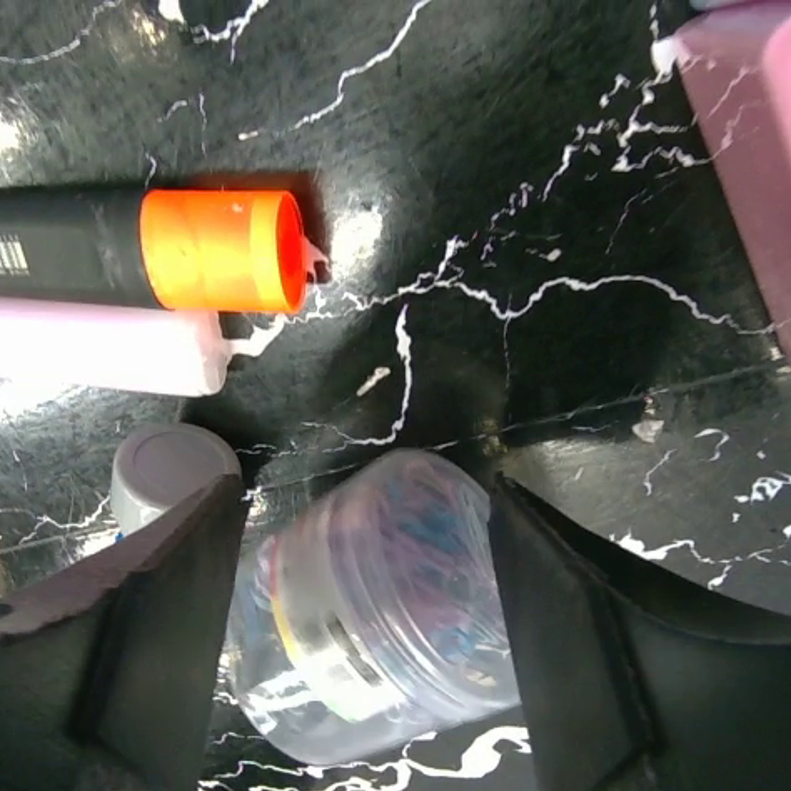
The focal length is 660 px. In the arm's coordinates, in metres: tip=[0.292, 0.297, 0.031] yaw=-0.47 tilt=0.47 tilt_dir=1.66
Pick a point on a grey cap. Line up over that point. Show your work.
Grey cap: at (171, 459)
Going straight down, the gripper lands at: (360, 492)
Offset right in the picture ≈ -0.052 m
Offset up in the picture ≈ -0.003 m
Picture right, in the arm's axes = (cos(yaw), sin(yaw)) = (cos(-0.47), sin(-0.47)) = (0.892, -0.453)
Picture up, in the arm's axes = (-sin(yaw), cos(yaw)) = (0.453, 0.892)
Move = offset right · picture right + offset up · picture up = -0.052 · (0.892, -0.453) + (-0.003) · (0.453, 0.892) = (-0.048, 0.021) m
Goal = tip + move = (0.292, 0.297) + (-0.048, 0.021) = (0.244, 0.318) m
Distance to move = √((-0.048)² + 0.021²) = 0.052 m
Lined up before the move (within 0.02 m)? 0.052 ≥ 0.02, so no
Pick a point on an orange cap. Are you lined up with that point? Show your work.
Orange cap: at (226, 251)
Going straight down, the gripper lands at: (360, 492)
Offset right in the picture ≈ -0.030 m
Offset up in the picture ≈ 0.052 m
Picture right, in the arm's axes = (cos(yaw), sin(yaw)) = (cos(-0.47), sin(-0.47)) = (0.892, -0.453)
Picture up, in the arm's axes = (-sin(yaw), cos(yaw)) = (0.453, 0.892)
Move = offset right · picture right + offset up · picture up = -0.030 · (0.892, -0.453) + 0.052 · (0.453, 0.892) = (-0.003, 0.060) m
Goal = tip + move = (0.292, 0.297) + (-0.003, 0.060) = (0.289, 0.357) m
Distance to move = √((-0.003)² + 0.060²) = 0.060 m
Lined up (within 0.02 m)? 0.060 ≥ 0.02, so no
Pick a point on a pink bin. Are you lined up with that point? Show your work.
Pink bin: at (790, 82)
Going straight down, the gripper lands at: (360, 492)
Offset right in the picture ≈ 0.052 m
Offset up in the picture ≈ 0.085 m
Picture right, in the arm's axes = (cos(yaw), sin(yaw)) = (cos(-0.47), sin(-0.47)) = (0.892, -0.453)
Picture up, in the arm's axes = (-sin(yaw), cos(yaw)) = (0.453, 0.892)
Move = offset right · picture right + offset up · picture up = 0.052 · (0.892, -0.453) + 0.085 · (0.453, 0.892) = (0.085, 0.052) m
Goal = tip + move = (0.292, 0.297) + (0.085, 0.052) = (0.377, 0.349) m
Distance to move = √(0.085² + 0.052²) = 0.100 m
Lined up (within 0.02 m)? 0.100 ≥ 0.02, so no
